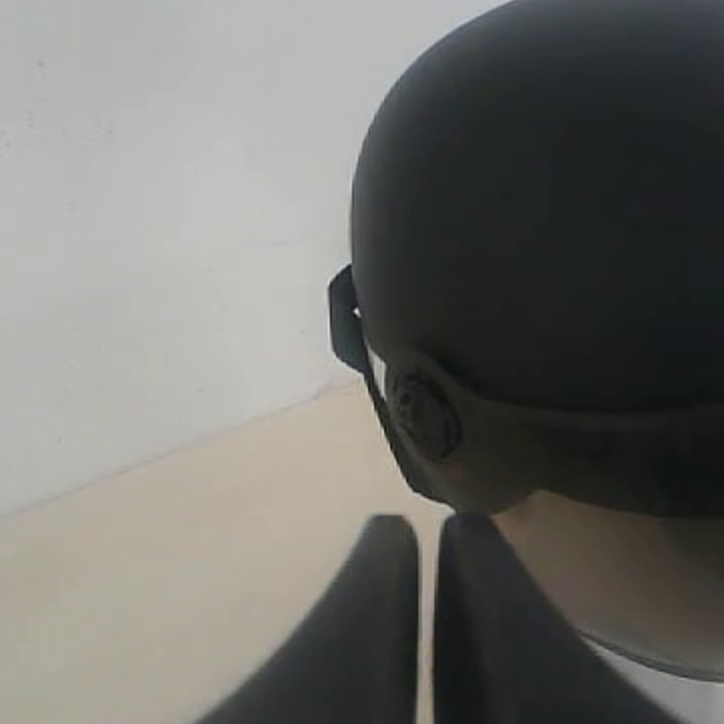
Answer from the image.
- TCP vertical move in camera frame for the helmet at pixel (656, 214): up
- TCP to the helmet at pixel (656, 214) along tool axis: 0.13 m
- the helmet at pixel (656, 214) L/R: right
